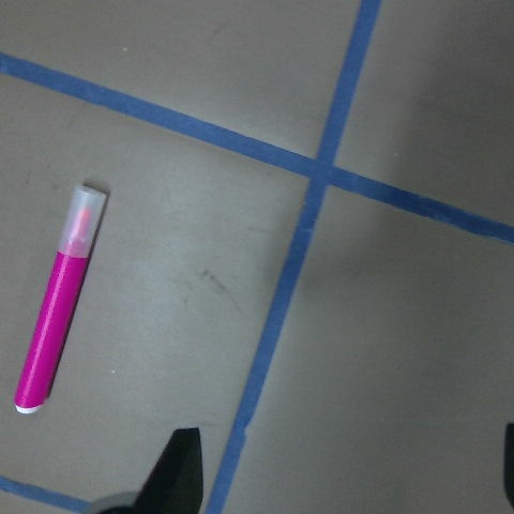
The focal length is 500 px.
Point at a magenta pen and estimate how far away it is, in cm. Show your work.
Pixel: (80, 225)
Edge pixels: (27, 413), (91, 188)
Size in the image = √((91 − 27)² + (413 − 188)²) = 234 px
Actual size ≈ 14.1 cm
Depth = focal length × actual size / size in the image = 500 × 14.1 / 234 = 30.1 cm
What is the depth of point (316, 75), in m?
0.265
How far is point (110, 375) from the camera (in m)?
0.302
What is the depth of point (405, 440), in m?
0.312
